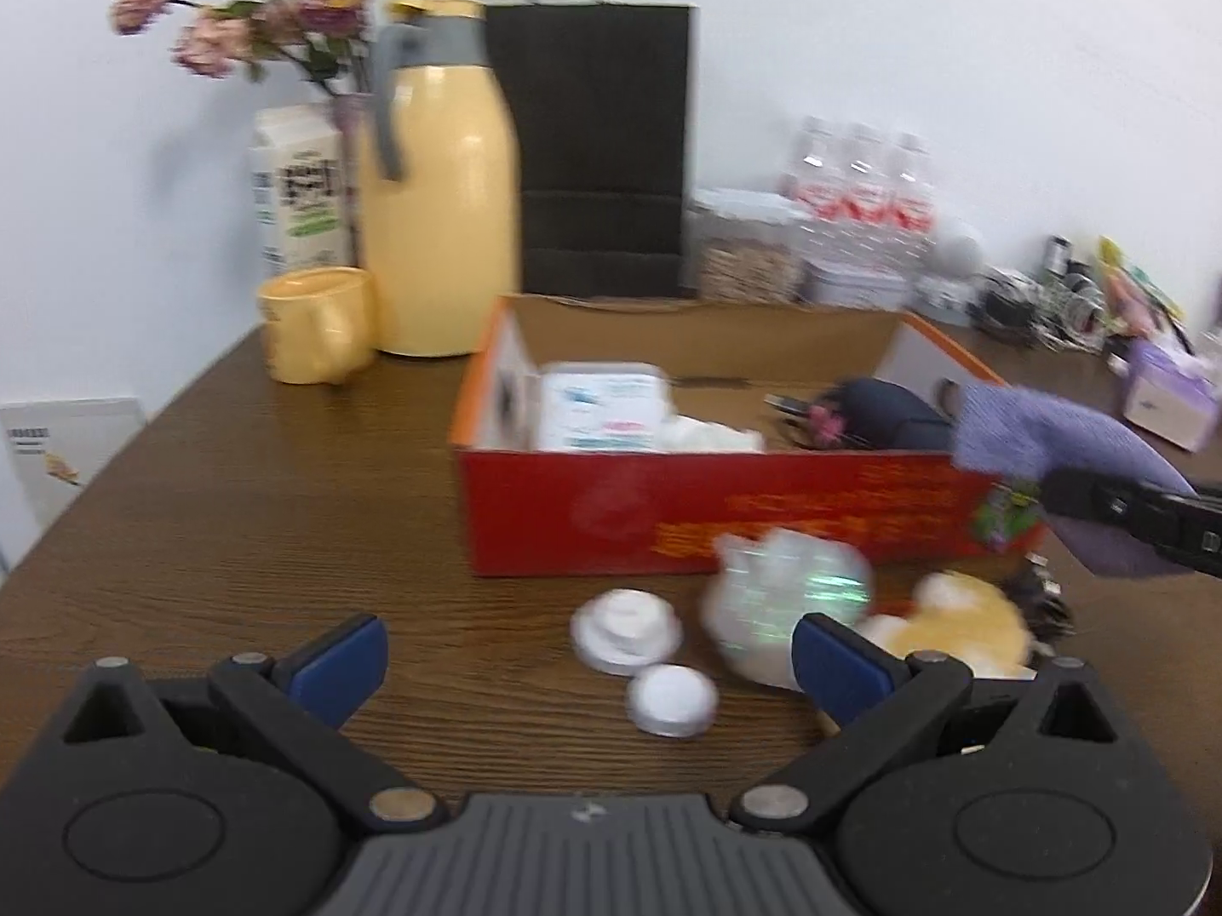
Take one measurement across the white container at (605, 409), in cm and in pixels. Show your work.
True size ≈ 6.4 cm
Edges: (540, 407), (672, 407)
Size in pixels = 672 - 540 = 132 px
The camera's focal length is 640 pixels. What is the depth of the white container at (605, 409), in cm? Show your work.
Depth = focal length × true size / size in pixels = 640 × 6.4 / 132 = 31.0 cm
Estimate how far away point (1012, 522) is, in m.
0.29
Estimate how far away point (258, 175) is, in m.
0.53
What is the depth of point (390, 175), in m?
0.44
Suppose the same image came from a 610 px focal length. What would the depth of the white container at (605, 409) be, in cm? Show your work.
Depth = focal length × true size / size in pixels = 610 × 6.4 / 132 = 29.6 cm
